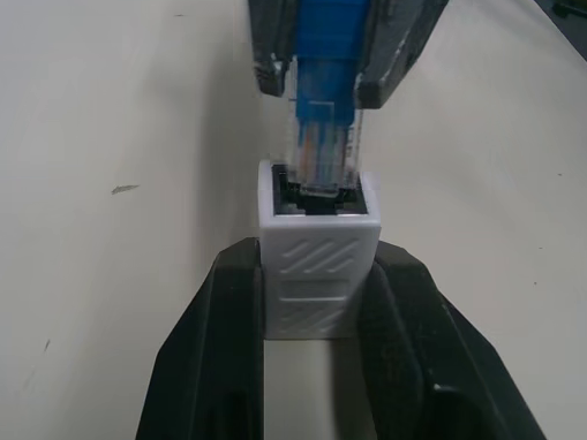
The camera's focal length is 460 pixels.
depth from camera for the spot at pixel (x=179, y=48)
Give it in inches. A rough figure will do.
About 7 in from the camera.
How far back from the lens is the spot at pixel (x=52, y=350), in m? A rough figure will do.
That's 0.09 m.
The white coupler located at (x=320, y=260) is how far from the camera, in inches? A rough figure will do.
Looks like 3 in.
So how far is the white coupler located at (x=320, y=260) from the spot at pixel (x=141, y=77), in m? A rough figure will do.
My estimate is 0.12 m.
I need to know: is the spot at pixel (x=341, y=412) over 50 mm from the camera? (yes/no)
yes
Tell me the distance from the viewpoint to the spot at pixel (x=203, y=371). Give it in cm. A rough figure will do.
Depth: 6 cm.
